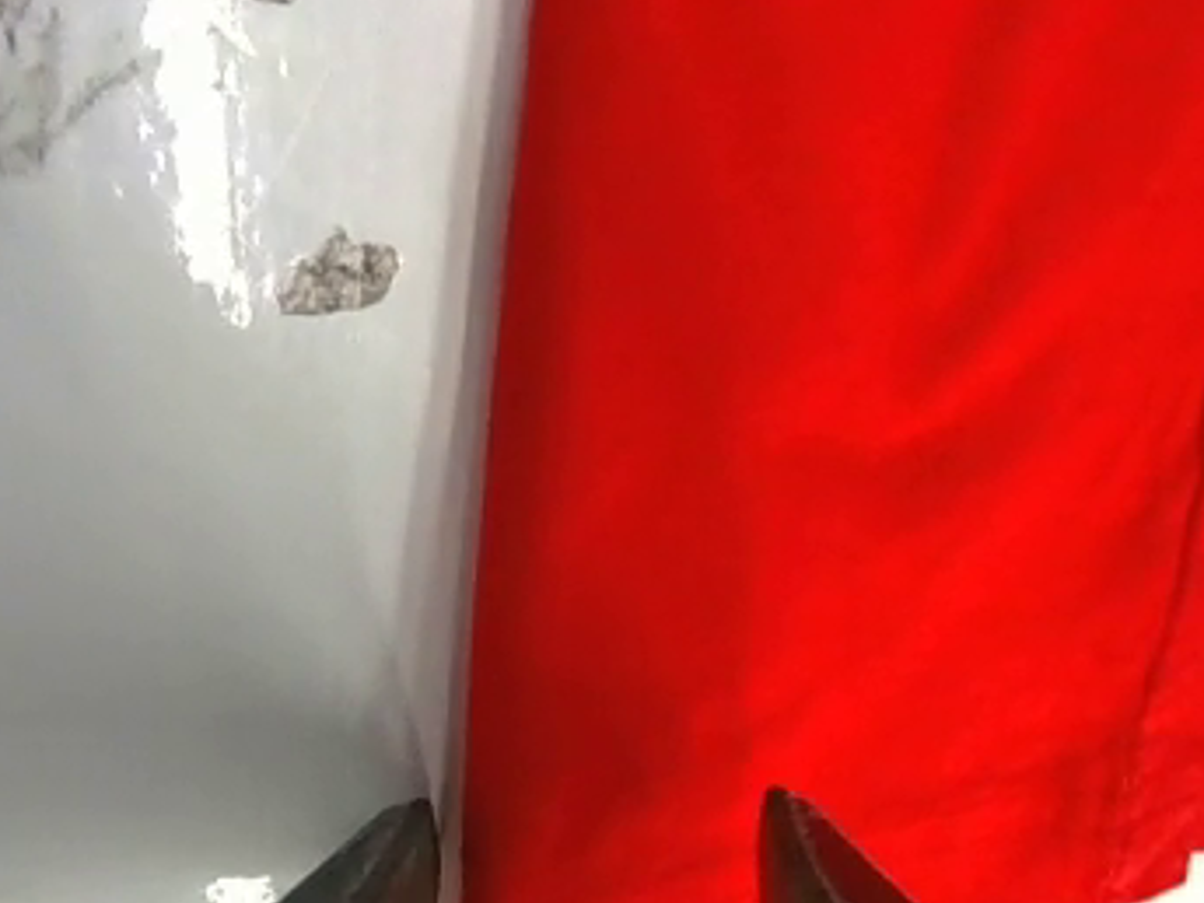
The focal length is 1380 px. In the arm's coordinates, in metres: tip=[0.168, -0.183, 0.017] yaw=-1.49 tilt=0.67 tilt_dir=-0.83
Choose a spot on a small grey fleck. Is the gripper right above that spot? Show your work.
Small grey fleck: at (348, 274)
Where the gripper would land: (563, 803)
Gap right in the image ≈ -0.018 m
Gap up in the image ≈ 0.060 m
Image right, in the arm's axes = (cos(yaw), sin(yaw)) = (cos(-1.49), sin(-1.49)) = (0.081, -0.997)
Image up, in the arm's axes = (-sin(yaw), cos(yaw)) = (0.997, 0.081)
Move = gap right × image right + gap up × image up = -0.018 × (0.081, -0.997) + 0.060 × (0.997, 0.081) = (0.058, 0.023) m
Target = tip + move = (0.168, -0.183) + (0.058, 0.023) = (0.226, -0.160) m
Distance to move = √(0.058² + 0.023²) = 0.062 m
Lined up (within 0.02 m)? 0.062 ≥ 0.02, so no
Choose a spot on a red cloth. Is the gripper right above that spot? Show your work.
Red cloth: at (1100, 264)
Where the gripper would land: (563, 803)
Gap right in the image ≈ 0.078 m
Gap up in the image ≈ 0.050 m
Image right, in the arm's axes = (cos(yaw), sin(yaw)) = (cos(-1.49), sin(-1.49)) = (0.081, -0.997)
Image up, in the arm's axes = (-sin(yaw), cos(yaw)) = (0.997, 0.081)
Move = gap right × image right + gap up × image up = 0.078 × (0.081, -0.997) + 0.050 × (0.997, 0.081) = (0.056, -0.074) m
Target = tip + move = (0.168, -0.183) + (0.056, -0.074) = (0.224, -0.257) m
Distance to move = √(0.056² + (-0.074)²) = 0.093 m
Lined up (within 0.02 m)? 0.093 ≥ 0.02, so no
